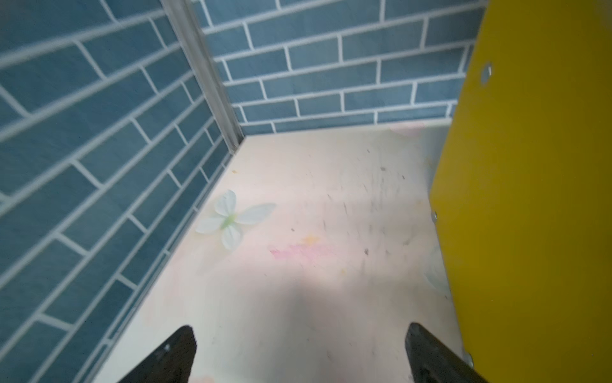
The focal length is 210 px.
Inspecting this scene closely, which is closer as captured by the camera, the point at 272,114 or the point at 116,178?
the point at 116,178

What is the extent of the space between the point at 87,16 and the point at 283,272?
352 mm

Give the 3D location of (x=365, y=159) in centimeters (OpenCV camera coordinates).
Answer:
(10.5, -7.2, 33.5)

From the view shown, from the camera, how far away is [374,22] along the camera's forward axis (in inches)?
12.74

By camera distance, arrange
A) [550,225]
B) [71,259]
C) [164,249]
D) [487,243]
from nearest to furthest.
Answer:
[550,225] → [487,243] → [71,259] → [164,249]

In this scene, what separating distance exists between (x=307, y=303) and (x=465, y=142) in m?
0.185

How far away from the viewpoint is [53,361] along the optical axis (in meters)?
0.228

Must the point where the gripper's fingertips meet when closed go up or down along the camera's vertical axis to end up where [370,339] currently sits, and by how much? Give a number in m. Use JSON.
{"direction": "down", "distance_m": 0.050}

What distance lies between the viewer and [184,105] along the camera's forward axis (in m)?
0.384

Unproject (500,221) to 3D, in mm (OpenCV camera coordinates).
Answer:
(116, 6, 123)

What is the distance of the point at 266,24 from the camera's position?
35.5cm

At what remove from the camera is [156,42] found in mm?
328

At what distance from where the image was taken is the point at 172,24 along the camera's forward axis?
13.85 inches

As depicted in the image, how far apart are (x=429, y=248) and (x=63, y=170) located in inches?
15.52

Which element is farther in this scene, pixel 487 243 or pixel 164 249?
pixel 164 249

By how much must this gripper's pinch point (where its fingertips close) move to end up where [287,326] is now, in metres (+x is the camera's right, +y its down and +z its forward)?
(-0.009, 0.051, 0.106)

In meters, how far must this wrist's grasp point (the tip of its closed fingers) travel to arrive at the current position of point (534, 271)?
0.112

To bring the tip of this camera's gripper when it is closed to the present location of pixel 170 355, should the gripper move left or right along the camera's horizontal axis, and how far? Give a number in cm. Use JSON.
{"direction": "left", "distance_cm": 4.4}

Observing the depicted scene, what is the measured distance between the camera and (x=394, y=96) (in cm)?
38.7

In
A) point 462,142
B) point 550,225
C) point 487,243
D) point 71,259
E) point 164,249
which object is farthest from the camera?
point 164,249

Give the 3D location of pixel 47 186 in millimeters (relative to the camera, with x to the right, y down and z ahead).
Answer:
(-256, -23, 219)

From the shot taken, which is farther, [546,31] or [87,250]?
[87,250]

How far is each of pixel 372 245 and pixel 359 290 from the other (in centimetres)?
5.0

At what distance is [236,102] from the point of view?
467 mm

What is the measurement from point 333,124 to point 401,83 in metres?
0.137

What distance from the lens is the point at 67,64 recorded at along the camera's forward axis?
231 mm

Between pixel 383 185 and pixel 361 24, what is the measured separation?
238 mm
